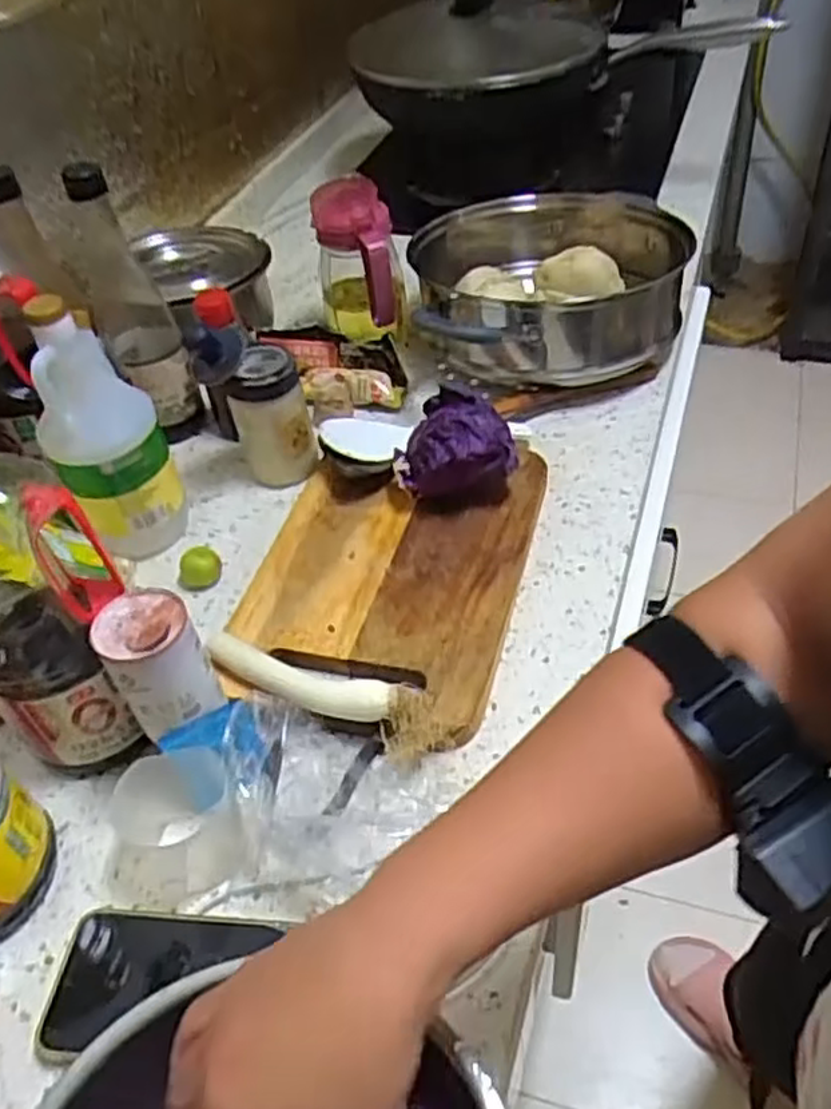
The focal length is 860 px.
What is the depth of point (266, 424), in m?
0.74
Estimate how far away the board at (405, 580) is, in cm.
68.0
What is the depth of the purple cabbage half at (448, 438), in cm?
70.7
